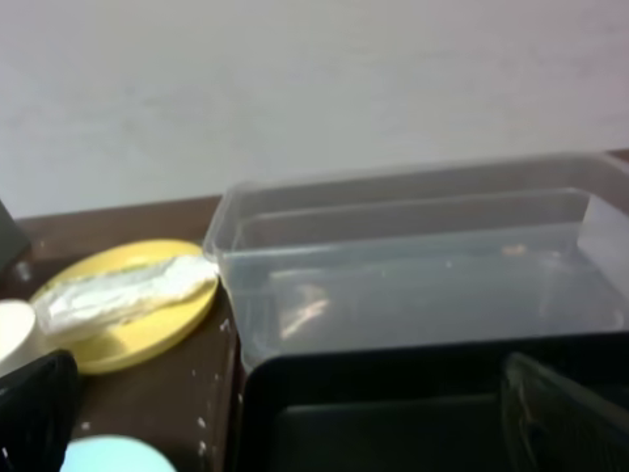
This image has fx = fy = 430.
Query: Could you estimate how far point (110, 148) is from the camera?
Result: 22.7 inches
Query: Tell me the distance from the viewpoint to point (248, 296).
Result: 11.7 inches
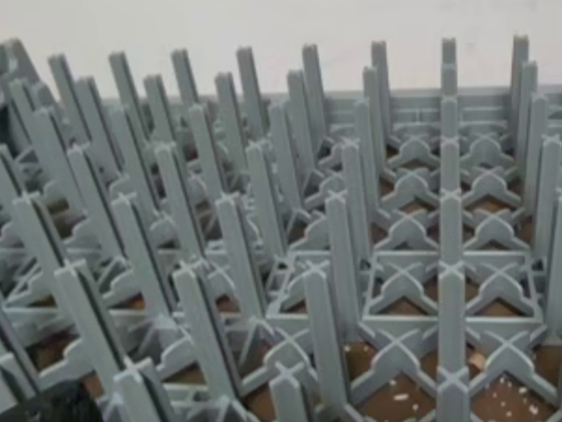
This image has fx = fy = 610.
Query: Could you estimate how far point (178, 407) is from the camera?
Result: 11.6 inches
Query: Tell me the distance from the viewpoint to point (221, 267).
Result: 14.6 inches
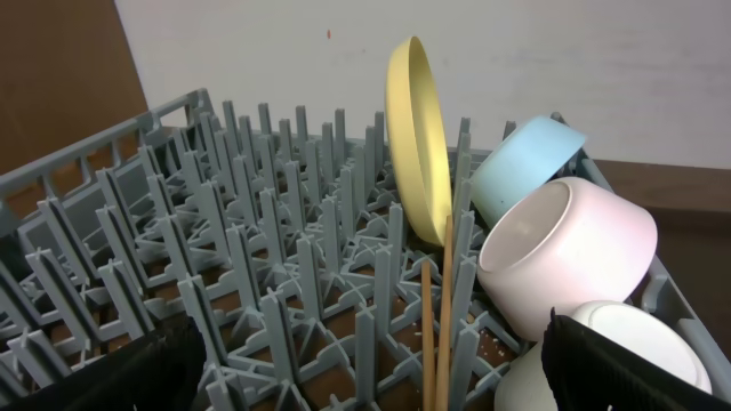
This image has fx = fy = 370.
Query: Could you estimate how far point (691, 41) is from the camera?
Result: 18.6 inches
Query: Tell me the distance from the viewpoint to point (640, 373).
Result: 2.5 inches
